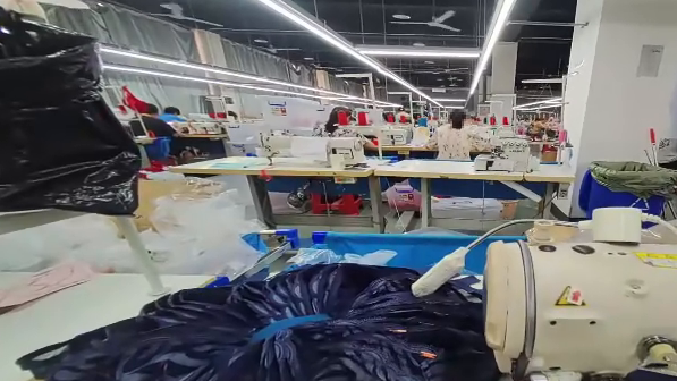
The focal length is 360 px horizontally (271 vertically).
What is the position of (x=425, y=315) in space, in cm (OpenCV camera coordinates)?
(9.3, 19.0, 39.5)

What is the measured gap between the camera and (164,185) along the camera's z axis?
4.162 ft

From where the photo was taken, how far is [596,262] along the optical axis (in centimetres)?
20.9

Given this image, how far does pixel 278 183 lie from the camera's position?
272.4 cm

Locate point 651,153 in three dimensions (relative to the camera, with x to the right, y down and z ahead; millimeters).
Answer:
(2417, -448, 2291)

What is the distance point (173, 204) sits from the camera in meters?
0.882

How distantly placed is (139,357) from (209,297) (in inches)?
4.08

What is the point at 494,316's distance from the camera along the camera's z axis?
218mm

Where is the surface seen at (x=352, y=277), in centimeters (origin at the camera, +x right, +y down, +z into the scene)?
(1.8, 16.1, 51.7)

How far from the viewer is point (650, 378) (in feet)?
0.930

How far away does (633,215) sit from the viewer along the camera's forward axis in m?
0.241

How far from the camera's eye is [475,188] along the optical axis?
2366 millimetres

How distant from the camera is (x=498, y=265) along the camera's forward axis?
22.6cm
